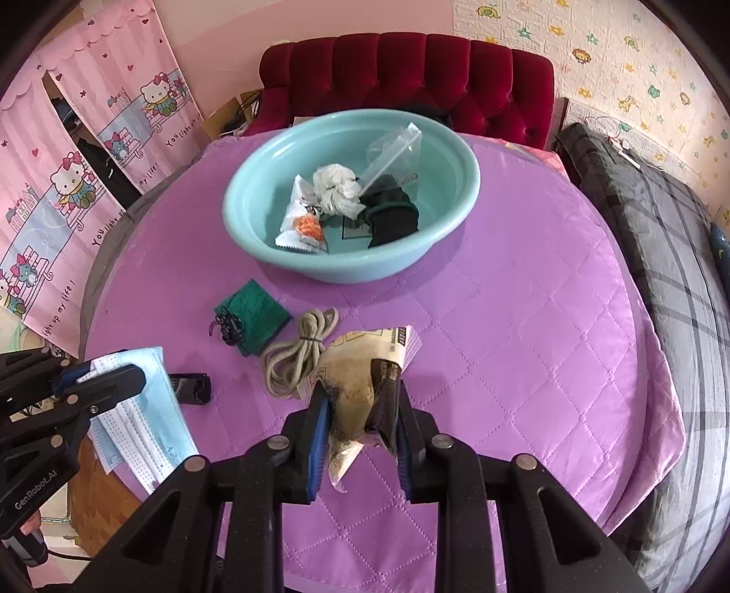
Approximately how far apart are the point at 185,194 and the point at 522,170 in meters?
0.596

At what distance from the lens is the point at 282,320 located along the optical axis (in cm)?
28.5

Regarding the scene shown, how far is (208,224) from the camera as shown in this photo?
37.7 cm

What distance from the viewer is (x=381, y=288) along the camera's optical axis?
29.5cm

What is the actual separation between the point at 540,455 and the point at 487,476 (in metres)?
0.191

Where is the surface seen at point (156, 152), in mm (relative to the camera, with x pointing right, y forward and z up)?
(-1028, 955, 829)

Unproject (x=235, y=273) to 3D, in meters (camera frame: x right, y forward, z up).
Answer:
(-0.159, 0.330, 0.054)

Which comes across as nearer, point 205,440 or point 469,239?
point 205,440

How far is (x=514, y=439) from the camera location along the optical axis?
0.668 ft

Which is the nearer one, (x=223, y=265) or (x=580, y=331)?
(x=580, y=331)

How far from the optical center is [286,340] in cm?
26.1

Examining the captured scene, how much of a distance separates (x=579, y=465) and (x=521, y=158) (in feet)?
1.498

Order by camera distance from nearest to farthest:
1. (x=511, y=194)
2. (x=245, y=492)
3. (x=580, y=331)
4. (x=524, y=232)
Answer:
(x=245, y=492)
(x=580, y=331)
(x=524, y=232)
(x=511, y=194)

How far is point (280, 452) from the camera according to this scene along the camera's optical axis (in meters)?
0.074

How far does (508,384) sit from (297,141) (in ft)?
1.254

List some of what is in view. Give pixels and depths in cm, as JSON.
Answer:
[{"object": "mask", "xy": [145, 411], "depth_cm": 12.4}, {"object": "packet", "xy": [357, 373], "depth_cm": 10.8}]

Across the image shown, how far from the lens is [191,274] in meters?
0.340

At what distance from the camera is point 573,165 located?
2.670 ft
